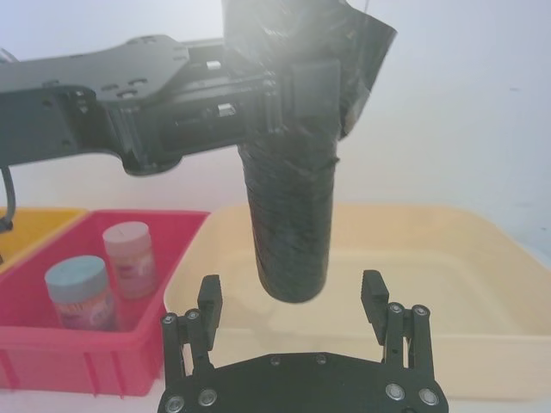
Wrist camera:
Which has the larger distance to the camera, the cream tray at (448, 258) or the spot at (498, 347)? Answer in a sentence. The cream tray at (448, 258), it's more distant.
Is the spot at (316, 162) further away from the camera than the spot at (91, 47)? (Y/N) N
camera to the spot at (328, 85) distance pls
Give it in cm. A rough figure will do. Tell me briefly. Somewhere near 13 cm.
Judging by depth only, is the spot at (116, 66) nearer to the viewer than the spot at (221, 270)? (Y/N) Y
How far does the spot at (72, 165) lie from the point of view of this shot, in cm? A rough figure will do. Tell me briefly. 53 cm, roughly.
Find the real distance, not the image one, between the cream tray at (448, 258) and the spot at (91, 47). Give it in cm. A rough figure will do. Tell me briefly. Approximately 58 cm.
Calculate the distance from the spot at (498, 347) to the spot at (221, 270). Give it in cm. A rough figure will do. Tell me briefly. Looks like 31 cm.
